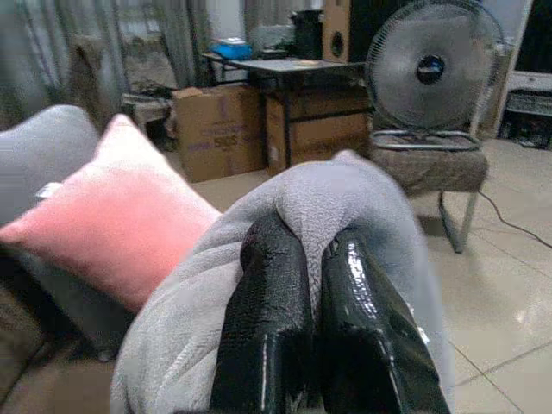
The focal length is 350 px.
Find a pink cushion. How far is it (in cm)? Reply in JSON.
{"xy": [103, 216], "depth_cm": 49.2}
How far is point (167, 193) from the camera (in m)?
0.585
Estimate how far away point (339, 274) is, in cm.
6.7
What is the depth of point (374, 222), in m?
0.094
